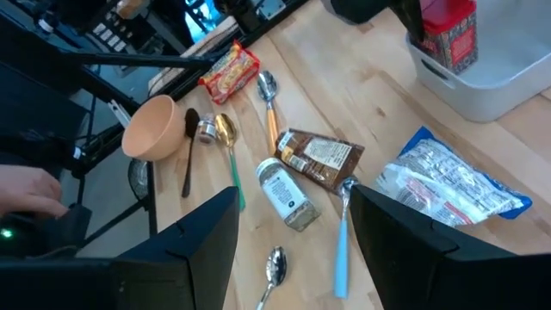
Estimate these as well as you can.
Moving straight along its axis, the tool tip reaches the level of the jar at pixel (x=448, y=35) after 22.2 centimeters.
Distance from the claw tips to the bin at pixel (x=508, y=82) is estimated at 29.4 centimeters.
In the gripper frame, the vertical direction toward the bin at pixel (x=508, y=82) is up.
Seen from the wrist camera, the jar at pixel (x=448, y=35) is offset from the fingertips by 17.2 centimeters to the right.
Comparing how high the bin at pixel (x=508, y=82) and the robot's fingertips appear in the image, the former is higher.
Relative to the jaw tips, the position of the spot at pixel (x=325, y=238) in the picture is lower.
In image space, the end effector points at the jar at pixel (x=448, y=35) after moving up.
